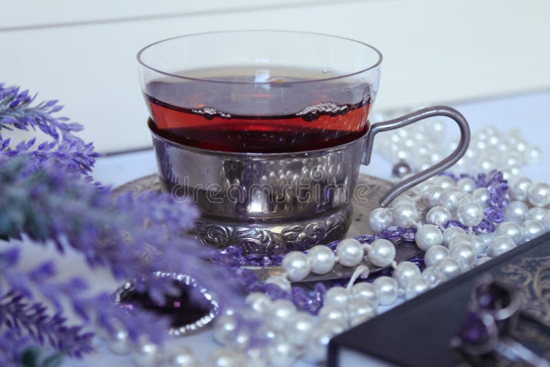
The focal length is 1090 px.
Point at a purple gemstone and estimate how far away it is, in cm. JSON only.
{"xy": [171, 306], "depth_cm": 33.0}
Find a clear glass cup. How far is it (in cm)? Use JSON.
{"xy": [259, 89], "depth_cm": 34.0}
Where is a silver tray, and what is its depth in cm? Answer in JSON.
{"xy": [353, 231], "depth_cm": 38.3}
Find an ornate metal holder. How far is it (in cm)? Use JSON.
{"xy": [283, 189], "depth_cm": 35.2}
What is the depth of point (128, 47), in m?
0.46
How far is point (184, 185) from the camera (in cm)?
35.9
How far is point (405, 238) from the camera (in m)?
0.38
